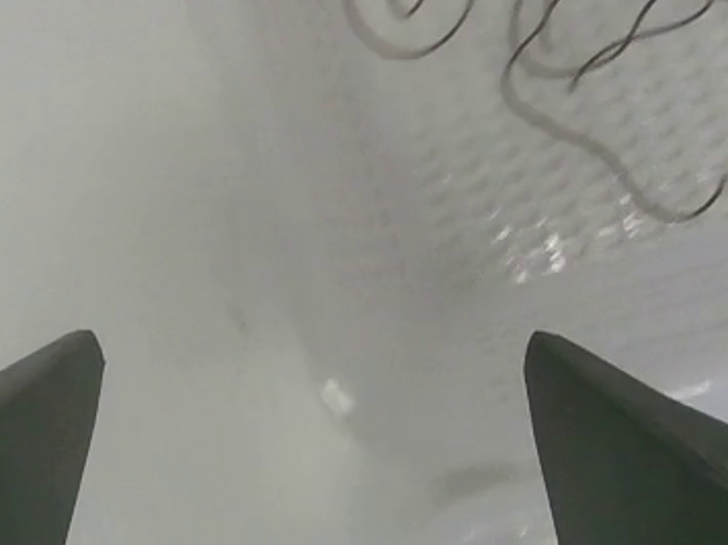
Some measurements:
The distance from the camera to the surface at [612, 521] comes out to 11.0 cm.
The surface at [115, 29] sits 37.7 cm from the camera.
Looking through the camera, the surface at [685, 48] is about 34.8 cm away.
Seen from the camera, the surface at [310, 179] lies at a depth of 36.8 cm.
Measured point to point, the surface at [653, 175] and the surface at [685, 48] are 5.6 cm apart.
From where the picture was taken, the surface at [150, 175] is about 37.4 cm away.
